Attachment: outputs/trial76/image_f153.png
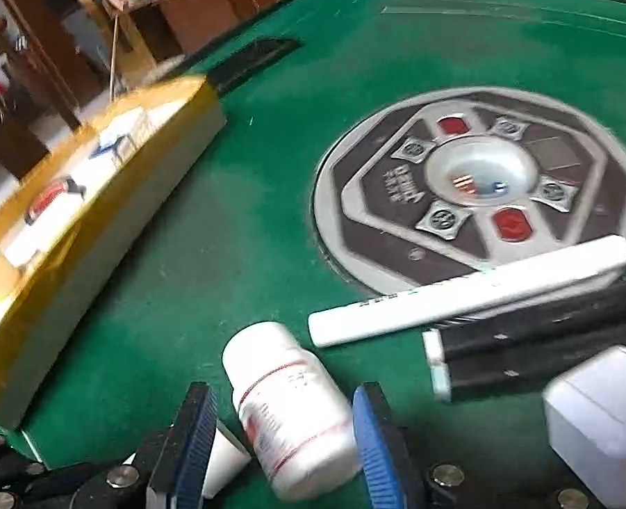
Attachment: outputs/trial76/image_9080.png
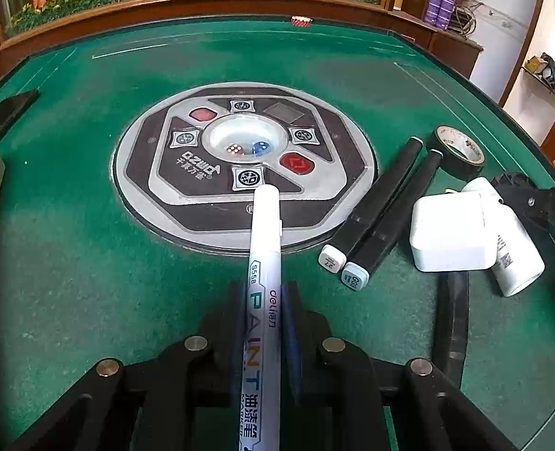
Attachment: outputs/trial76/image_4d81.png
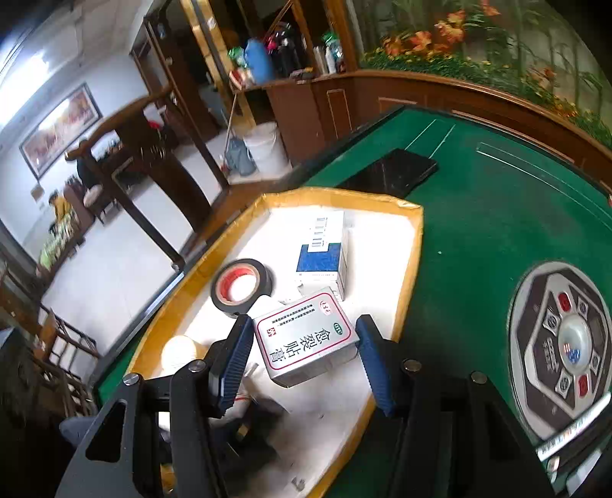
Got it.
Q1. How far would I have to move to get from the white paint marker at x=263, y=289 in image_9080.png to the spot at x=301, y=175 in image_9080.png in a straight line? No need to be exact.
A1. 9 cm.

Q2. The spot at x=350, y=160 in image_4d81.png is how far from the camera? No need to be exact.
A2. 33 cm.

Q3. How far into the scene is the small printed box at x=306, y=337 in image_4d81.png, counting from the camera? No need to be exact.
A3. 11 cm.

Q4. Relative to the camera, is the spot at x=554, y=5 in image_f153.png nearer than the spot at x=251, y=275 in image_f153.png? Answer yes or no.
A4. No.

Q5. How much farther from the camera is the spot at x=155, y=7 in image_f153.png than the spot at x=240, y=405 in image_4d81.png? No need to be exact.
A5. 163 cm.

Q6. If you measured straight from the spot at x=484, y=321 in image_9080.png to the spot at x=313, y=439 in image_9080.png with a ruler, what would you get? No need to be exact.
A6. 12 cm.

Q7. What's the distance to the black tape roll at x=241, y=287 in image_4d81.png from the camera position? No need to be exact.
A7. 22 cm.

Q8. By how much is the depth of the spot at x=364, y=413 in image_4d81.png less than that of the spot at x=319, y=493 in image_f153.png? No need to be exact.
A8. 3 cm.

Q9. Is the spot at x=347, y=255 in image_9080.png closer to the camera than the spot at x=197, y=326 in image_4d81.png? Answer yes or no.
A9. Yes.

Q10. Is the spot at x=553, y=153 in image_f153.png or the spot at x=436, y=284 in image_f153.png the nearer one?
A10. The spot at x=436, y=284 in image_f153.png.

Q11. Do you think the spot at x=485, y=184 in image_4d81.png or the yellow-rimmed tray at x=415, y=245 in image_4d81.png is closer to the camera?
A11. The yellow-rimmed tray at x=415, y=245 in image_4d81.png.

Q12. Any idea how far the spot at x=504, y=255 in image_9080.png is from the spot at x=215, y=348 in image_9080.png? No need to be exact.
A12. 16 cm.

